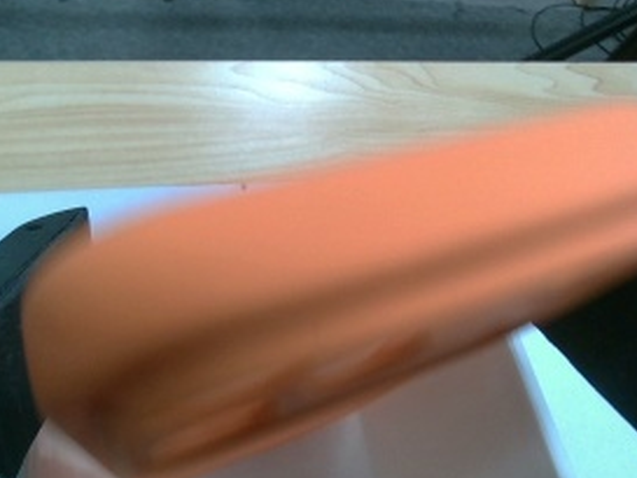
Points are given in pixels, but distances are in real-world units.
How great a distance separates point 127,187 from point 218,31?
118.8cm

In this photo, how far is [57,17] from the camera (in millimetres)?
1168

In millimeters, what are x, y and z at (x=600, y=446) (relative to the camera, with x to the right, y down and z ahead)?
(109, 81, 211)

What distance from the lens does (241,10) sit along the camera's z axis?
1.337m

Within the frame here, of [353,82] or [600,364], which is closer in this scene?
[600,364]

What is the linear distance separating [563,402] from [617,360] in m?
0.149

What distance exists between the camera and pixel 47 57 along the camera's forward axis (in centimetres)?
110.0

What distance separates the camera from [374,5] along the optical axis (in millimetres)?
1467

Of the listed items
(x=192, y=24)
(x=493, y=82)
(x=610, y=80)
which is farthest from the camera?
(x=192, y=24)

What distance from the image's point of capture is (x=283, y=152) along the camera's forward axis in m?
0.272

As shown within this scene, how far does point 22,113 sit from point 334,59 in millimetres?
1165

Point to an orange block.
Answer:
[362,285]

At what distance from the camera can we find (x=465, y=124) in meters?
0.318

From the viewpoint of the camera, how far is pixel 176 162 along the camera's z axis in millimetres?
252

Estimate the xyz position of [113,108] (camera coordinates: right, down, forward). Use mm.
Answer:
(-110, -70, 258)

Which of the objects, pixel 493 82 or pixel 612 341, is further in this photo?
pixel 493 82

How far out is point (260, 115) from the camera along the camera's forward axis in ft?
0.922

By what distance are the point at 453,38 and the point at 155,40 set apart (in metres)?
0.832
